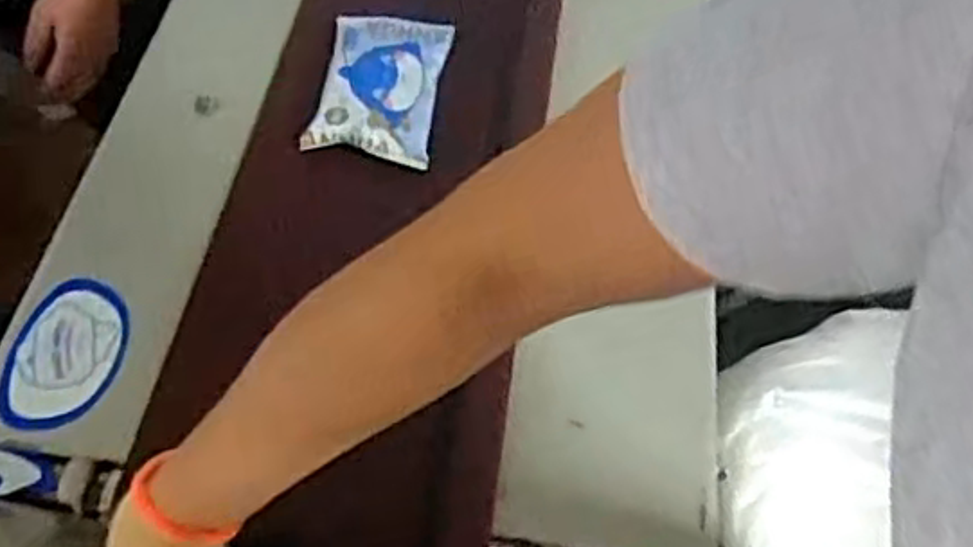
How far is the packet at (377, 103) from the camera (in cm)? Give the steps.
Endpoints: (392, 16), (364, 155)
True size ≈ 10.3 cm
Apparent size = √((392 - 364)² + (155 - 16)²) = 142 px
Focal length ≈ 1110 px
Depth = focal length · true size / apparent size = 1110 · 10.3 / 142 = 80.5 cm
